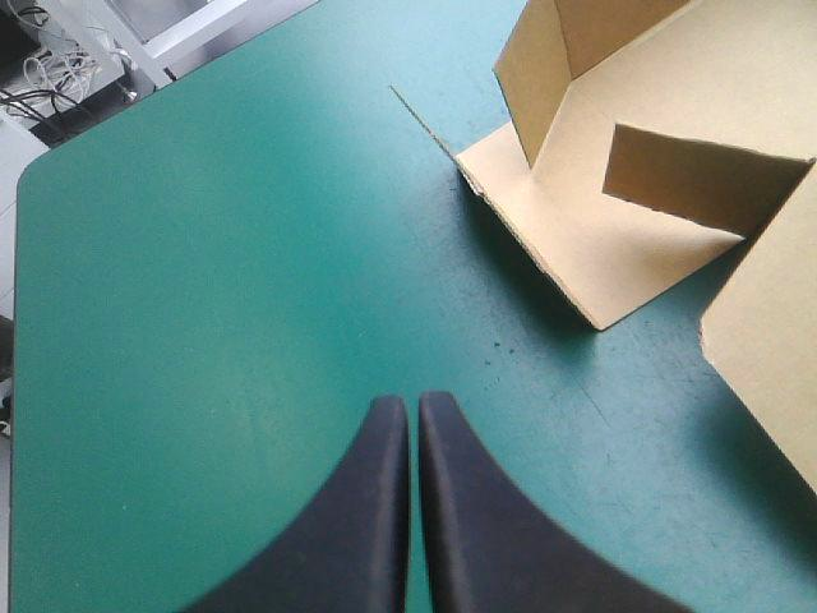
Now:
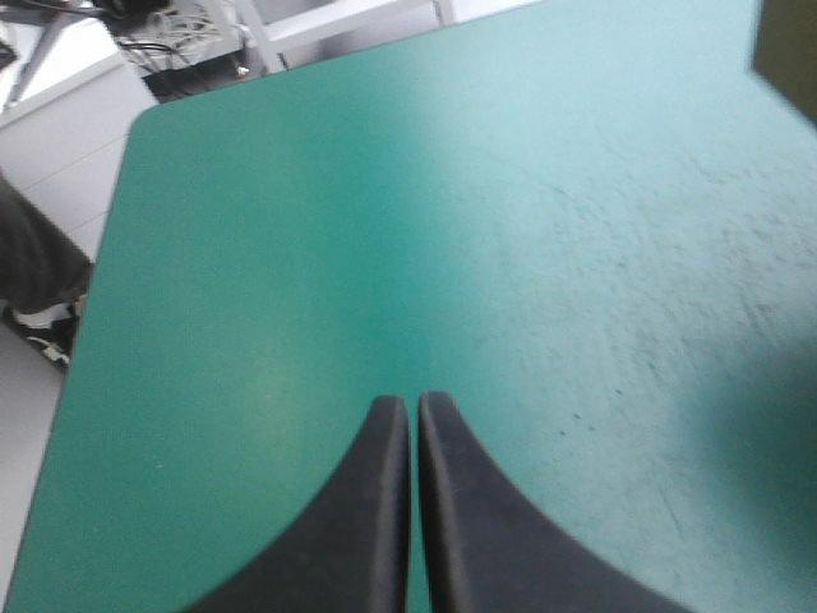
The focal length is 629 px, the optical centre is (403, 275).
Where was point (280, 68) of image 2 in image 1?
[168, 82]
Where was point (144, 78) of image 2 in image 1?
[31, 129]
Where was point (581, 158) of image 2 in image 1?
[458, 105]
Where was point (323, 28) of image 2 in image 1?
[202, 33]
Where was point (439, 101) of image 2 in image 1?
[316, 83]
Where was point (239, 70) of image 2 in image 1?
[127, 96]
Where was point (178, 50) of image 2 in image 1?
[60, 91]
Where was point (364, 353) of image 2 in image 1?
[302, 339]
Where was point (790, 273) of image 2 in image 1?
hidden
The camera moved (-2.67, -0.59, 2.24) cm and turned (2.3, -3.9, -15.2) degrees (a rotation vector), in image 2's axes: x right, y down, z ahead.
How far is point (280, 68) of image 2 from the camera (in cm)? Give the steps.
Same point in image 1: (168, 82)
Lens distortion: small
Without the rotation = (168, 82) rotated by (-2.3, 3.9, 15.2) degrees = (271, 65)
Shift in x = 271 - 280 = -9 px, too small to triangulate
Estimated depth ≈ 203.2 cm
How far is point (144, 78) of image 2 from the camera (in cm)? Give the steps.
Same point in image 1: (31, 129)
Lens distortion: small
Without the rotation = (31, 129) rotated by (-2.3, 3.9, 15.2) degrees = (135, 77)
Shift in x = 135 - 144 = -9 px, too small to triangulate
Estimated depth ≈ 204.6 cm
